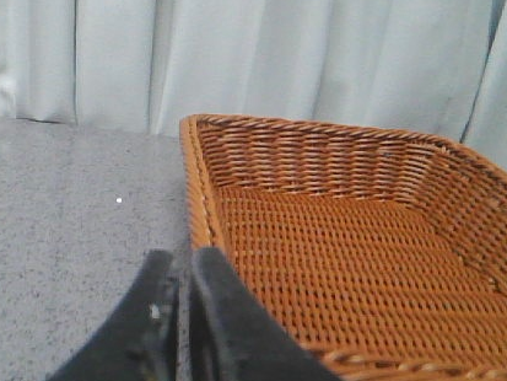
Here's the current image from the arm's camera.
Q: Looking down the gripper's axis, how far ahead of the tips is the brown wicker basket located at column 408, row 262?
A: About 26.4 centimeters.
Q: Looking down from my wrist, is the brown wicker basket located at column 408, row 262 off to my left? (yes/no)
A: No.
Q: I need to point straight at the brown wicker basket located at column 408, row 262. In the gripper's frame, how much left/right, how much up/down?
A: Right 15.8 centimeters, down 14.7 centimeters.
